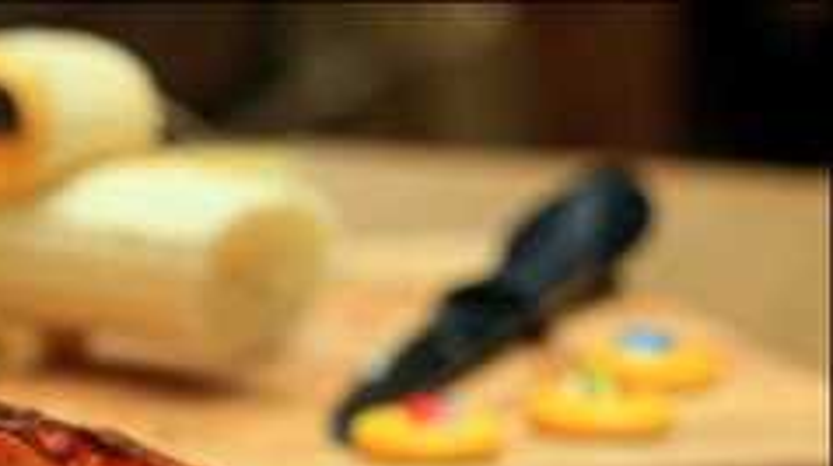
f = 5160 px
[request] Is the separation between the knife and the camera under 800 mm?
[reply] Nope.
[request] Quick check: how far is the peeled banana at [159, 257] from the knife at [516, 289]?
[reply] 90 mm or so.
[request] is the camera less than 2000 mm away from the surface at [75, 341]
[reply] Yep.
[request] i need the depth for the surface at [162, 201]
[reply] The depth is 989 mm.
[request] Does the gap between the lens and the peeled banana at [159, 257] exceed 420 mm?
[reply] Yep.
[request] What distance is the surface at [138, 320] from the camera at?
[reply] About 986 mm from the camera.
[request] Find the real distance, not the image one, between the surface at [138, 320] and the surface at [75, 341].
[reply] roughly 31 mm
